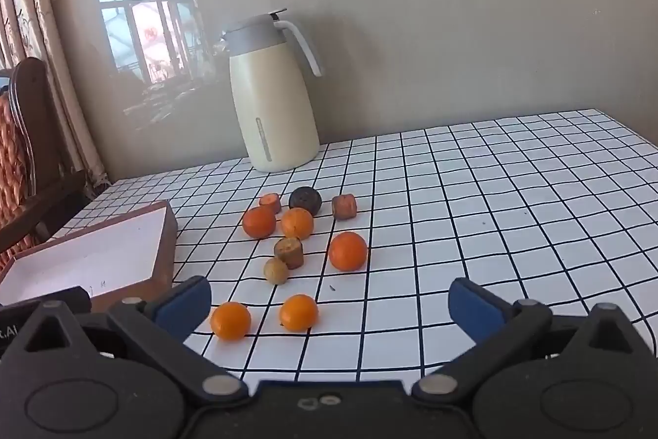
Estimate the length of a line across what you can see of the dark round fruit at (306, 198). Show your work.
True size ≈ 4.1 cm
Opposite edges: (291, 193), (321, 204)
Size in the image = √((321 - 291)² + (204 - 193)²) = 32 px
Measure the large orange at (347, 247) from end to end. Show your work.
True size ≈ 3.8 cm
Opposite edges: (347, 231), (347, 270)
Size in the image = 270 - 231 = 39 px
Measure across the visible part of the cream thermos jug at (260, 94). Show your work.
True size ≈ 12.4 cm
Opposite edges: (233, 99), (305, 86)
Size in the image = √((305 - 233)² + (99 - 86)²) = 73 px
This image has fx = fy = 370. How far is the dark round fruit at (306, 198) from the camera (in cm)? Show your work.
Depth = focal length × true size / size in the image = 370 × 4.1 / 32 = 47.4 cm
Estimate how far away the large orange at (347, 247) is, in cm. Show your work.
Depth = focal length × true size / size in the image = 370 × 3.8 / 39 = 36.1 cm
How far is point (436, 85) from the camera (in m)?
0.66
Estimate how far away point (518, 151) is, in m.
0.46
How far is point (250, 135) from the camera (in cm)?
61.5
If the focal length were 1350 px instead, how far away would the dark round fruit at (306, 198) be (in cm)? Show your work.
Depth = focal length × true size / size in the image = 1350 × 4.1 / 32 = 173.0 cm
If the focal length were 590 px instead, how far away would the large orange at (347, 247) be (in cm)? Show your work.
Depth = focal length × true size / size in the image = 590 × 3.8 / 39 = 57.5 cm
